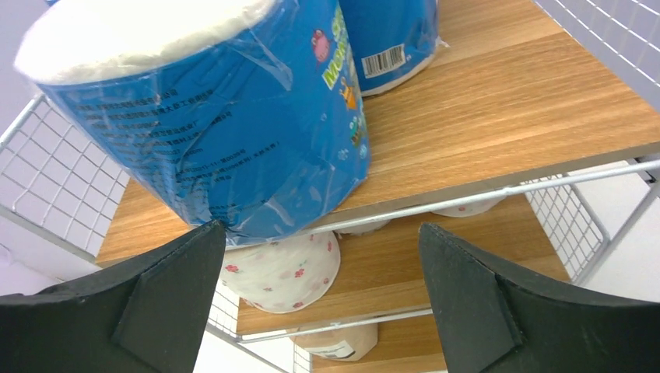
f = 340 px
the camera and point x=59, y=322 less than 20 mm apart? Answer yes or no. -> no
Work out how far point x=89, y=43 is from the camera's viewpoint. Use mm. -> 95 mm
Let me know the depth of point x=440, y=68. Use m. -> 0.210 m
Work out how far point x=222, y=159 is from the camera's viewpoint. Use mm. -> 115 mm
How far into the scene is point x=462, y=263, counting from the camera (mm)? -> 102 mm
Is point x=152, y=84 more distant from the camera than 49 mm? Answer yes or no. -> yes
